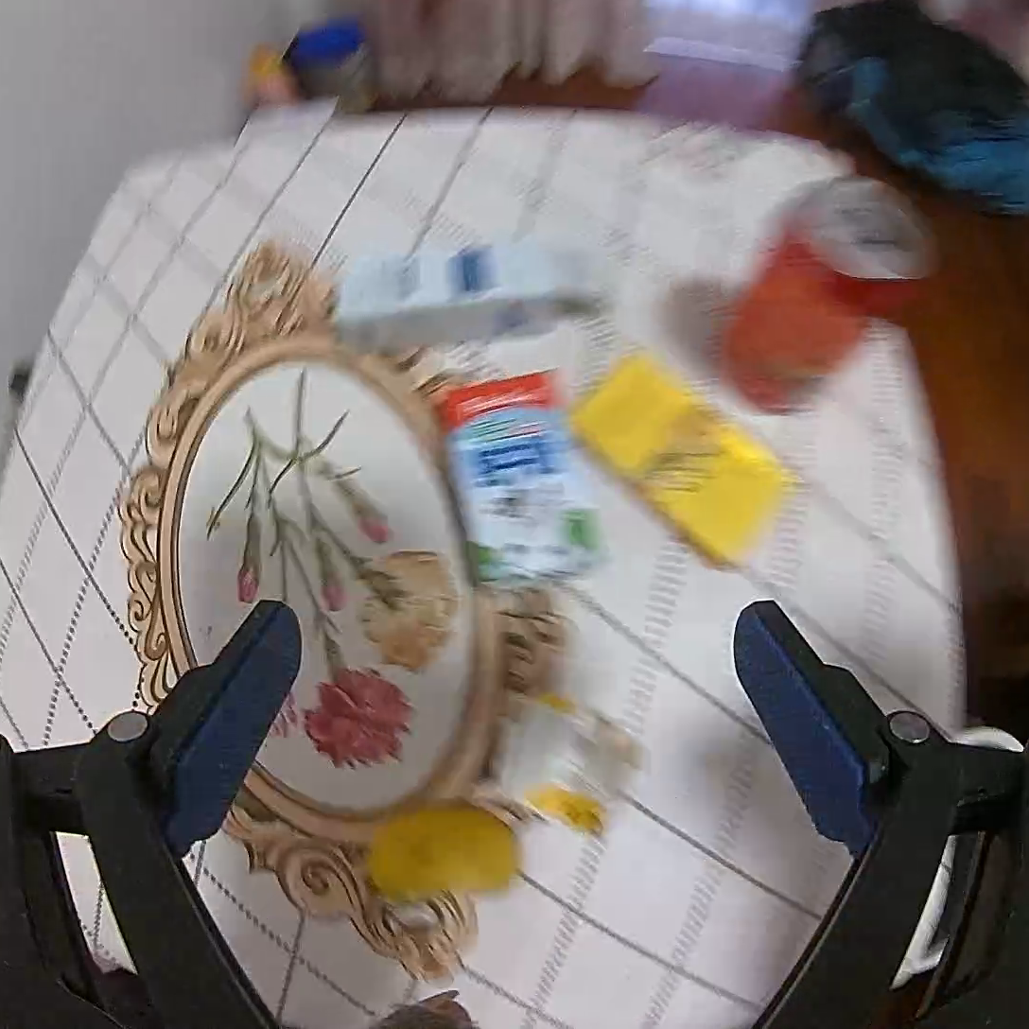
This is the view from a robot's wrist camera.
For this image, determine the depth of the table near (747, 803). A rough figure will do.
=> About 21cm from the camera.
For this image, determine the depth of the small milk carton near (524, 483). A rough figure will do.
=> About 23cm from the camera.
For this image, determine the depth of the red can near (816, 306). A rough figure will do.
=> About 20cm from the camera.
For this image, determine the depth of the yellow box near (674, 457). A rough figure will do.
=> About 26cm from the camera.
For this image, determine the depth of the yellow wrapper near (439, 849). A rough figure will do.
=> About 18cm from the camera.
